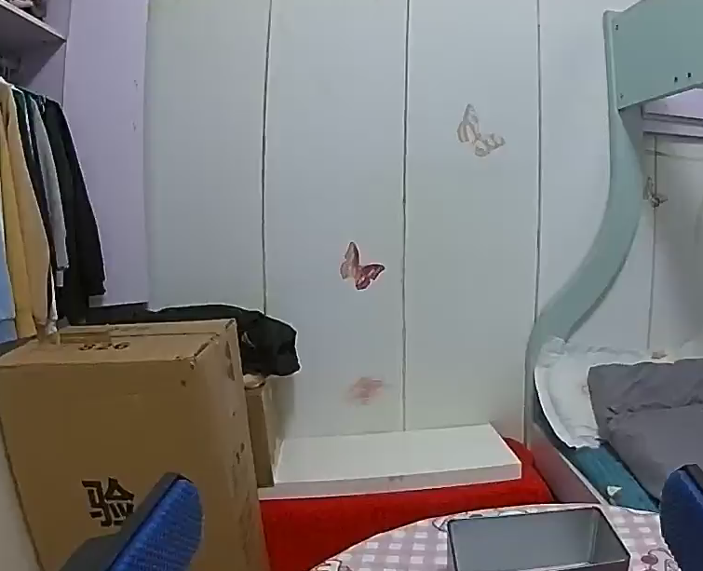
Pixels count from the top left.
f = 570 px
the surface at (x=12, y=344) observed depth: 1.1m
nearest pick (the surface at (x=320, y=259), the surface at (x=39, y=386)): the surface at (x=39, y=386)
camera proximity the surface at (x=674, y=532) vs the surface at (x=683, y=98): the surface at (x=674, y=532)
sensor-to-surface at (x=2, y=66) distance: 1.3m
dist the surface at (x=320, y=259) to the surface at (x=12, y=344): 0.9m
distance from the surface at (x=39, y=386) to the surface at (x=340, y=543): 0.8m
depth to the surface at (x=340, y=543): 1.3m
